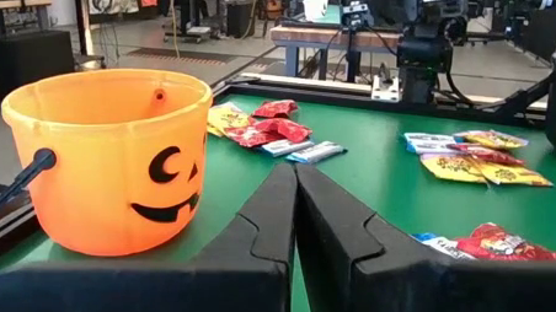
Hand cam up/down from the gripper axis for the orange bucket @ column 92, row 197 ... down
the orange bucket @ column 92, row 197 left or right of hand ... left
